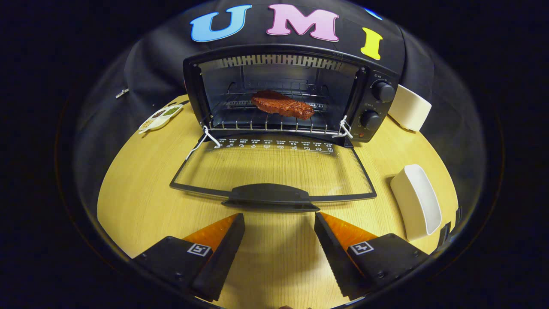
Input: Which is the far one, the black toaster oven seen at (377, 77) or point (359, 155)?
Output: Point (359, 155).
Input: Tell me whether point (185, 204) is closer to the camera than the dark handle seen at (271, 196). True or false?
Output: False.
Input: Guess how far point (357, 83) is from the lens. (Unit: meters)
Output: 0.149m.
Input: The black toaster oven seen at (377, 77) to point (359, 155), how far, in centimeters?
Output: 16.7cm.
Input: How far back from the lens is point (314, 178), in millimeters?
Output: 198mm.
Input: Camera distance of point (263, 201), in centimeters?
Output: 13.0cm.
